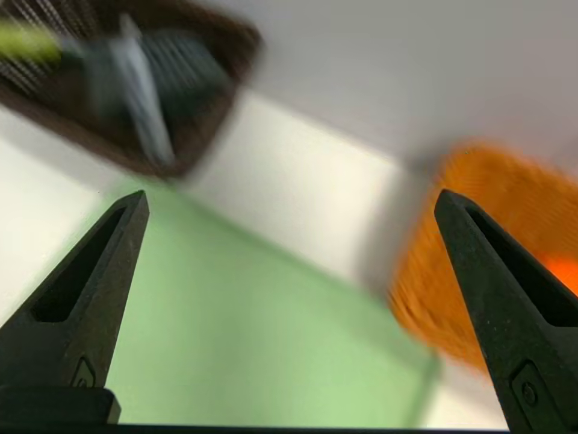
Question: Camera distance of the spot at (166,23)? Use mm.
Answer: Relative to the camera, the spot at (166,23) sits at a depth of 432 millimeters.

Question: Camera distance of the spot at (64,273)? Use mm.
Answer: Relative to the camera, the spot at (64,273) sits at a depth of 81 millimeters.

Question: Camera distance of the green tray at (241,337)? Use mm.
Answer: Relative to the camera, the green tray at (241,337) sits at a depth of 378 millimeters.

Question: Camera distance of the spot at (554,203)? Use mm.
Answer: Relative to the camera, the spot at (554,203) sits at a depth of 385 millimeters.

